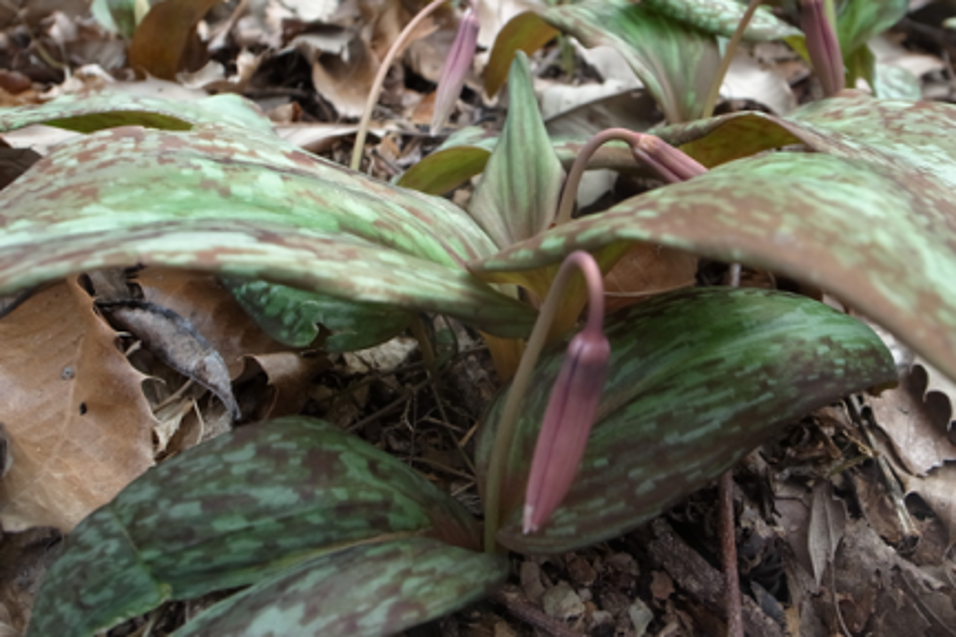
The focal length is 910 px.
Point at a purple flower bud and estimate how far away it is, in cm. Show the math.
Position in the image: (565, 425)
Opposite edges: (532, 531), (596, 330)
Apparent size = sqrt((596 - 532)^2 + (531 - 330)^2) = 211 px
Physical size: about 3.6 cm
Distance = focal length * physical size / apparent size = 910 * 3.6 / 211 = 15.5 cm
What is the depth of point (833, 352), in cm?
19.0
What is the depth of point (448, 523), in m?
0.194
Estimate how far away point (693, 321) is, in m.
0.200
